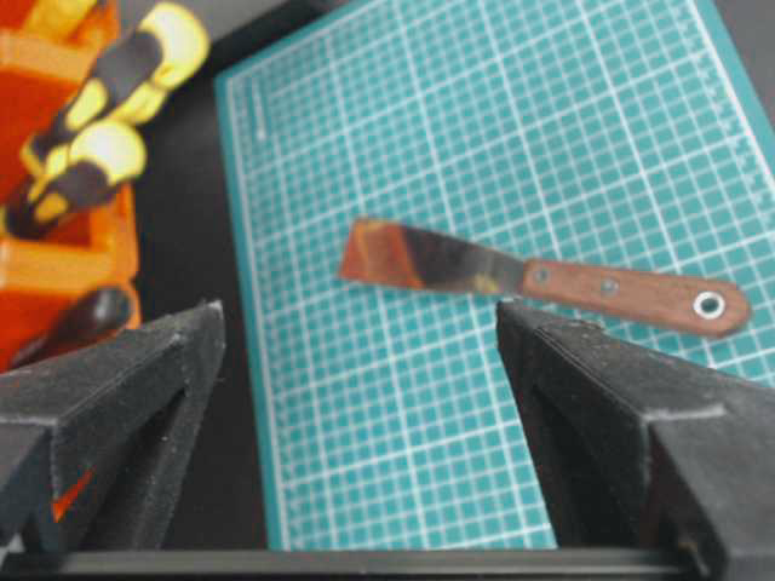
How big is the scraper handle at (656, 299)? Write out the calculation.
Physical span ≈ 10.1 cm
Endpoints: (524, 281), (750, 313)
Span in the image = √((750 - 524)² + (313 - 281)²) = 228 px
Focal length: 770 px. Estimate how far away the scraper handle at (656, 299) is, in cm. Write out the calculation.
Distance from the camera = focal length × physical span / span in the image = 770 × 10.1 / 228 = 34.1 cm
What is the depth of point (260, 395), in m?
0.444
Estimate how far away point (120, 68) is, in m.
0.288
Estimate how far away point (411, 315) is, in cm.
41.2
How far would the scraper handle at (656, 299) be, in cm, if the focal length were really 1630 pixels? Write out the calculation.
Distance from the camera = focal length × physical span / span in the image = 1630 × 10.1 / 228 = 72.2 cm
